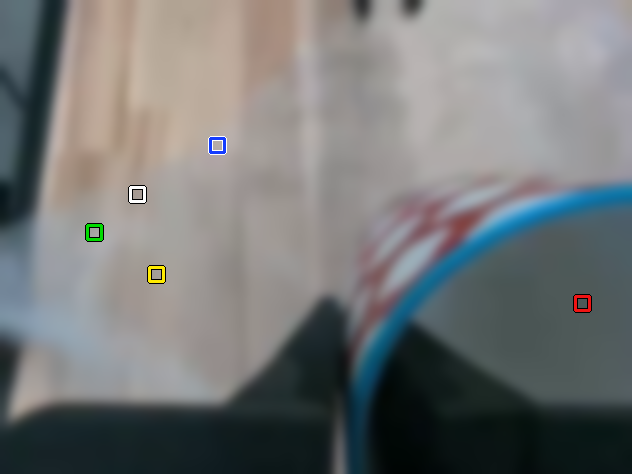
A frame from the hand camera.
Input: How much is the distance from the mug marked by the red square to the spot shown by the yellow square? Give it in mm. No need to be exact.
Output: 244 millimeters
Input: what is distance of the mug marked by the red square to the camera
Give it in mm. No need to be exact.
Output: 118 millimeters
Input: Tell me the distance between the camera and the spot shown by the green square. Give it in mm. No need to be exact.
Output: 289 millimeters
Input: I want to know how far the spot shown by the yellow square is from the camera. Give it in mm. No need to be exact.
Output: 282 millimeters
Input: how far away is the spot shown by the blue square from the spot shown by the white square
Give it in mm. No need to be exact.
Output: 69 millimeters
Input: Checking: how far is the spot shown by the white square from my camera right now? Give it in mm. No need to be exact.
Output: 303 millimeters
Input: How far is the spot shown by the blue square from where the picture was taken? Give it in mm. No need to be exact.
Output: 324 millimeters
